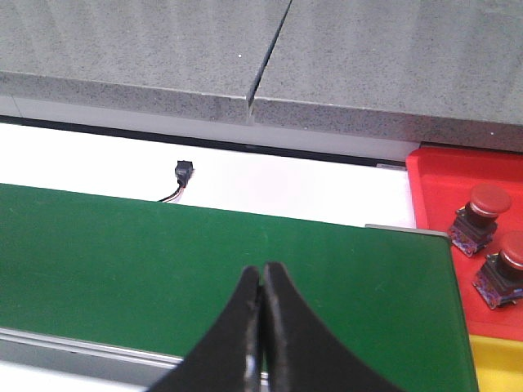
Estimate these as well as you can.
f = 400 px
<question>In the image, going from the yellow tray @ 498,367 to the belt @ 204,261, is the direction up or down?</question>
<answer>up</answer>
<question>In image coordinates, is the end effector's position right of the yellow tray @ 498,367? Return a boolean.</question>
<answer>False</answer>
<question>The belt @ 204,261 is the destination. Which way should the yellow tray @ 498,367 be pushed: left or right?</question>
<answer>left</answer>
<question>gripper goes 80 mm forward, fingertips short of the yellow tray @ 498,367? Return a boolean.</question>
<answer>True</answer>
